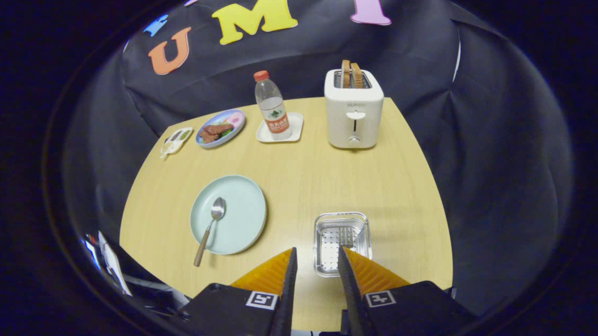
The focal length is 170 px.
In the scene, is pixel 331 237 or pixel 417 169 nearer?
pixel 331 237

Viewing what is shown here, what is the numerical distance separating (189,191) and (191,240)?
0.174 metres

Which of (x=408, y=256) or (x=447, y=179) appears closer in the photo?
(x=408, y=256)

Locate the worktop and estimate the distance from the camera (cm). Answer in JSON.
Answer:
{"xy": [302, 178], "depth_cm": 39.5}

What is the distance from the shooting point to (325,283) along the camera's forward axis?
23.1cm

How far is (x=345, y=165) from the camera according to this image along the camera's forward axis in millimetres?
398

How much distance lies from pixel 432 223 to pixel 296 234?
11.30 inches

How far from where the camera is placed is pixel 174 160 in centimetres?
55.0

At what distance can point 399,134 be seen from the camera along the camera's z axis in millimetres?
432

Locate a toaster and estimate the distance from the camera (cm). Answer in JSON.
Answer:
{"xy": [354, 114], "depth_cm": 32.0}

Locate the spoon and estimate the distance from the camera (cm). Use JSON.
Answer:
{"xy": [218, 208], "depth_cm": 36.7}

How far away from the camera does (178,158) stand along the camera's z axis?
1.818 ft

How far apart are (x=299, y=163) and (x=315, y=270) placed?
0.282m

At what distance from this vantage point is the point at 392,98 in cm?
62.7

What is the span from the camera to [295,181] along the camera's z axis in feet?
1.292

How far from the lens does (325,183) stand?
1.233 ft

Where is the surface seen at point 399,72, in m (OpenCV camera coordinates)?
(0.403, -0.475, 0.514)

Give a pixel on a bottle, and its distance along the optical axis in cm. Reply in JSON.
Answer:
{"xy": [272, 107], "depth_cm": 38.6}

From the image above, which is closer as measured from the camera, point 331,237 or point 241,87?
point 331,237

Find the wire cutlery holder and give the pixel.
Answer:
(342, 241)

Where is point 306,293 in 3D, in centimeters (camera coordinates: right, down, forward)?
(0.5, 25.1, 22.2)

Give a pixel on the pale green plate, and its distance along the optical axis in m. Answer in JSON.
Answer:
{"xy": [241, 218], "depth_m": 0.349}

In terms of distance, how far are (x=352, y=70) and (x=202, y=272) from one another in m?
0.640
